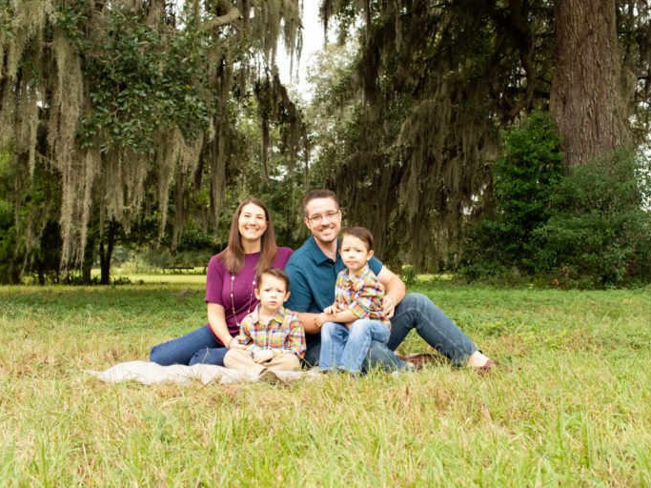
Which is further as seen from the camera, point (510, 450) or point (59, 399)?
point (59, 399)

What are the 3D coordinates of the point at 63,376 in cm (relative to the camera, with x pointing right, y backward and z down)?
(-150, -287, 76)

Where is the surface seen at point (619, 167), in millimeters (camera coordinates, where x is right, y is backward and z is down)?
(5224, -9174, -1366)

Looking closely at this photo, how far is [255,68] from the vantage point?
9550 millimetres

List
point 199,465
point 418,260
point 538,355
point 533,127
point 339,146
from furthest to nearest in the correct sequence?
point 339,146 > point 418,260 > point 533,127 > point 538,355 > point 199,465

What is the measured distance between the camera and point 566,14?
32.8 feet

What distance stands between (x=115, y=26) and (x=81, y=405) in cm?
587

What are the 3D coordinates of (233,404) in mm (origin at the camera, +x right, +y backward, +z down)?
(-415, -2270, 721)

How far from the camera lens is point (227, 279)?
11.1ft

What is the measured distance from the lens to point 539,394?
7.32 ft

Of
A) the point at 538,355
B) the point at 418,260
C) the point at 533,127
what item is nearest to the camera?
the point at 538,355

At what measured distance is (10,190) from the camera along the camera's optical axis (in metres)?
11.4

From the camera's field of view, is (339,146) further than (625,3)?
Yes

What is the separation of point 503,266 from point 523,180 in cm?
181

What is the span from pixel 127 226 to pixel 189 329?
5726 millimetres

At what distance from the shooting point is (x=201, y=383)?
2.65 metres

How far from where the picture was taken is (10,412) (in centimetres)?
203

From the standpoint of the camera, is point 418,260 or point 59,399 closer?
point 59,399

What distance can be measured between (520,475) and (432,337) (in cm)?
174

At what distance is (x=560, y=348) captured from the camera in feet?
11.7

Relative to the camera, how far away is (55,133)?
6582 mm

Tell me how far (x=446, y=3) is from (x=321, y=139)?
21.6 feet

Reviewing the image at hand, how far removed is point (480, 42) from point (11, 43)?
1034 cm
